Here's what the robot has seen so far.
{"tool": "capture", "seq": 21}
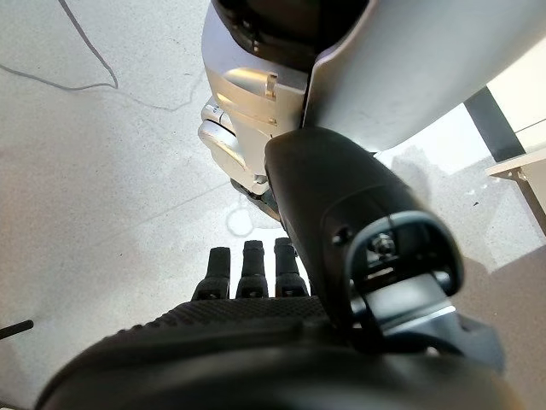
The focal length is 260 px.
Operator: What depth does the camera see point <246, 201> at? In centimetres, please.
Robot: About 70.9 centimetres.
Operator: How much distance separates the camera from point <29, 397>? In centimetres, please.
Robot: 62.1 centimetres, roughly.
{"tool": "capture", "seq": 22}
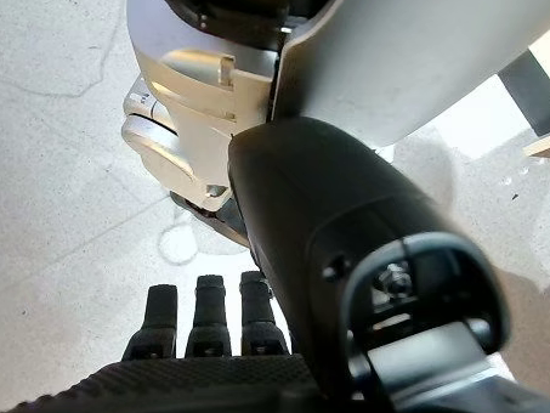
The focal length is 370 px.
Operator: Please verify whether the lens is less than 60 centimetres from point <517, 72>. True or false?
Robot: False
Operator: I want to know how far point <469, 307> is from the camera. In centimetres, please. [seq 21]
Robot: Close to 71.6 centimetres.
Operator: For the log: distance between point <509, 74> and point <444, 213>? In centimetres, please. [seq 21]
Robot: ~36.2 centimetres
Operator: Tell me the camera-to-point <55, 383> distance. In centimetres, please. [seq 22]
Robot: Estimated at 60.9 centimetres.
